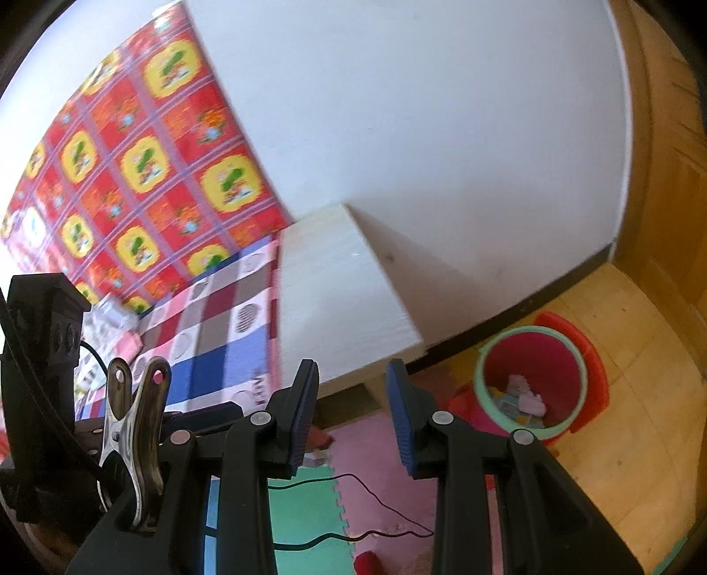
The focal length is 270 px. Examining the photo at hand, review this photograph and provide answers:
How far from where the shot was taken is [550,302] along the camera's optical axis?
3.259ft

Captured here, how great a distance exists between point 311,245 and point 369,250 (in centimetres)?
12.2

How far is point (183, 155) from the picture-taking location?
40.5 cm

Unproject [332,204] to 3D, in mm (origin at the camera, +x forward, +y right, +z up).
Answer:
(559, -46, 197)

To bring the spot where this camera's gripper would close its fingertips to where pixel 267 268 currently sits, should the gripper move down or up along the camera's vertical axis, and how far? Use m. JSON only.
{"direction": "up", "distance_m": 0.086}

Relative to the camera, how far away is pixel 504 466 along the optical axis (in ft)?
0.20

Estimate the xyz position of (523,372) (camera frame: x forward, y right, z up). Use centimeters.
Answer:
(57.2, 42.9, -19.3)

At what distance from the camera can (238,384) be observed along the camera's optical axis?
296 mm

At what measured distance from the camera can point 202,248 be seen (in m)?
0.54

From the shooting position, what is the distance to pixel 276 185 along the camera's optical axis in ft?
1.66

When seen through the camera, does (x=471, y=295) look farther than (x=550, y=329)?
Yes

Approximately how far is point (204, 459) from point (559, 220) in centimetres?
106.8

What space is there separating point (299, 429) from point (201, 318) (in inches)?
17.06

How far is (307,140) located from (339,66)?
166mm

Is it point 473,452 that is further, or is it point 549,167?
point 549,167

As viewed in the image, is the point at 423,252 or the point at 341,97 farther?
the point at 423,252

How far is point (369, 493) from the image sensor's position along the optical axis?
2.475ft

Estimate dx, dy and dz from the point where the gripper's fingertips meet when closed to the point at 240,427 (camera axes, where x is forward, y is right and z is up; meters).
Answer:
(-0.056, -0.037, -0.005)

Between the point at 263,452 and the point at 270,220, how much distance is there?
0.54 m

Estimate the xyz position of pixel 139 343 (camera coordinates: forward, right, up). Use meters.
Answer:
(0.452, -0.471, -0.103)

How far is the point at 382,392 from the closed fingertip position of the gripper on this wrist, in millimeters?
250

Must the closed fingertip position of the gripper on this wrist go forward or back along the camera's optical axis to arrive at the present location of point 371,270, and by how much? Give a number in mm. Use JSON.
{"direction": "forward", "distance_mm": 229}

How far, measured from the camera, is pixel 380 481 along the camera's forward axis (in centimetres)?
77.6

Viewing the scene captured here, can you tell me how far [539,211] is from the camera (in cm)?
68.7

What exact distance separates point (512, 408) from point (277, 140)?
779 mm

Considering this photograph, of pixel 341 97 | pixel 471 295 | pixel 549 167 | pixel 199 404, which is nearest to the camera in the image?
pixel 199 404

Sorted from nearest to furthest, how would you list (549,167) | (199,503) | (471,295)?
(199,503) → (549,167) → (471,295)
